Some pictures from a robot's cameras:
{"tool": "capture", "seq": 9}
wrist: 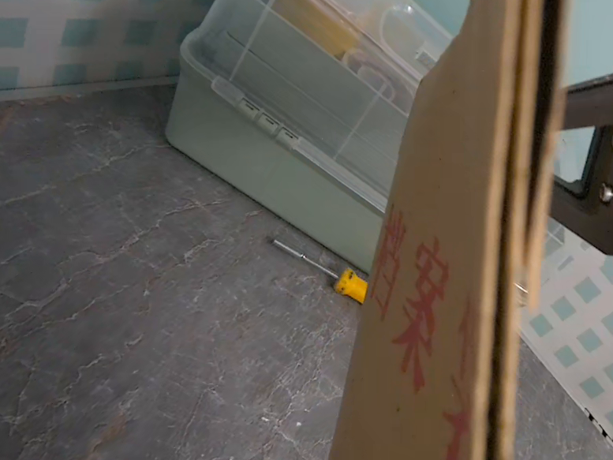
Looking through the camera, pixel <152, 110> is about 62.8 cm away.
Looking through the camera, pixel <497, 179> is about 7.2 cm away.
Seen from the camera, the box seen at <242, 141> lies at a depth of 56.0 cm.
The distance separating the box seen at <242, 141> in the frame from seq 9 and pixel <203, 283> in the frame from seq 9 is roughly 13.2 cm.
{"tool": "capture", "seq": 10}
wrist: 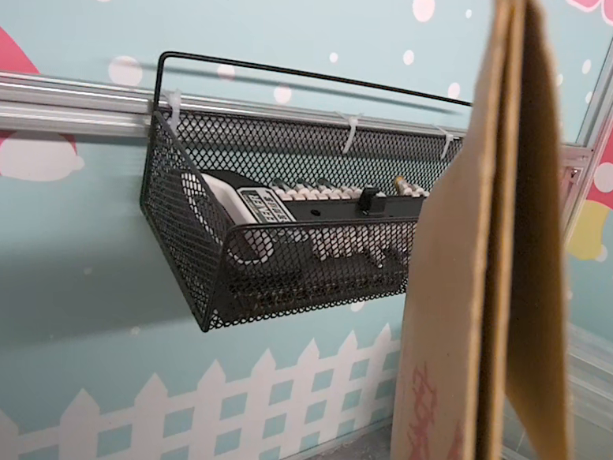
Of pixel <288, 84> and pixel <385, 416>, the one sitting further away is pixel <385, 416>.
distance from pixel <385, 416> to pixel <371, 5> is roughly 57.3 cm
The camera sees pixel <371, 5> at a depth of 55.8 cm.
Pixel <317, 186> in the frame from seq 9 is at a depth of 55.8 cm.
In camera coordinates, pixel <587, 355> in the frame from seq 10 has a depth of 65.8 cm.
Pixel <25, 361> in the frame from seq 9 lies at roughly 43.4 cm from the camera.
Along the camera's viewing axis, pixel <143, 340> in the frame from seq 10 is 58.6 cm out.
